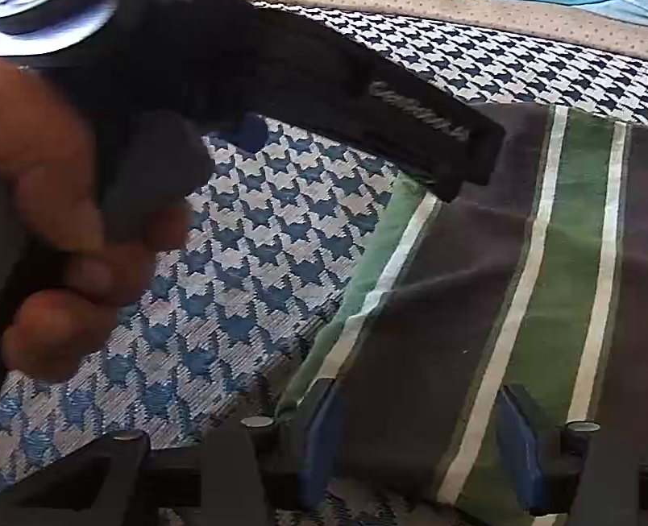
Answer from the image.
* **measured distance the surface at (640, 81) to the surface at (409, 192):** 0.236 m
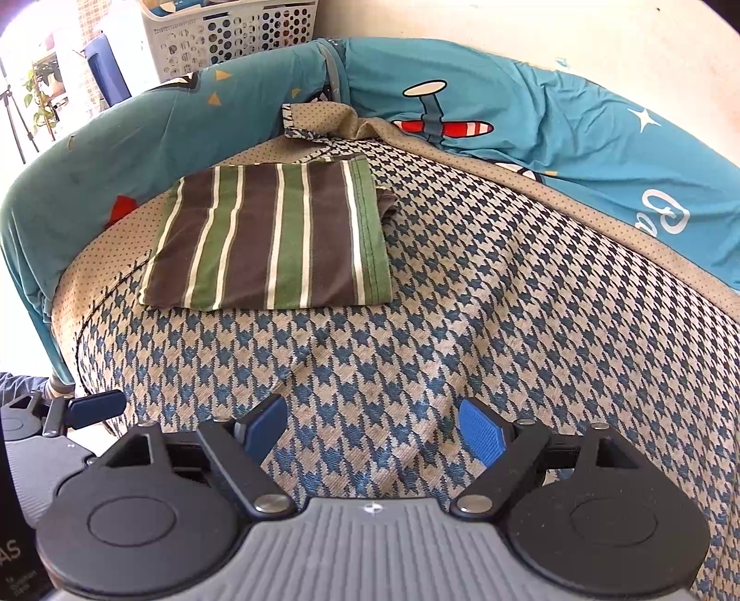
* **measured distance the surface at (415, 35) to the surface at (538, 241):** 0.453 m
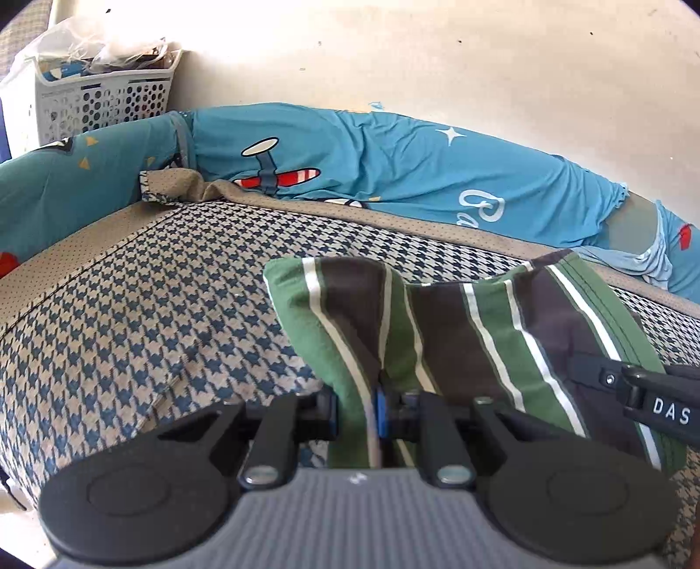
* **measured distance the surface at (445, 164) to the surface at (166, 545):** 0.542 m
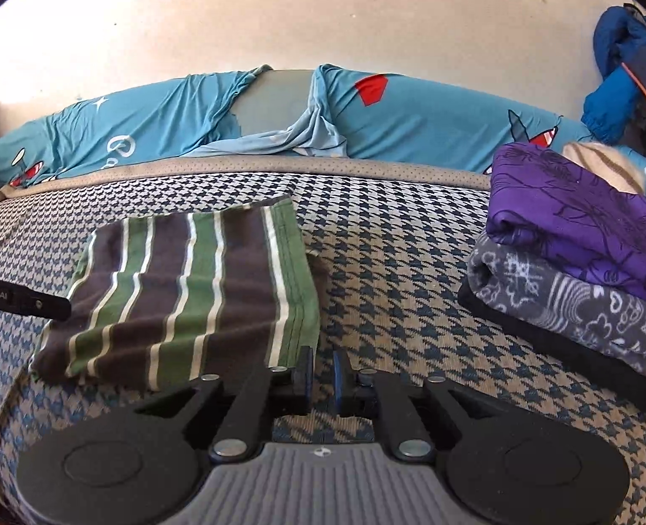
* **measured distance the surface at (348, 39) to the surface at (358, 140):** 0.221 m
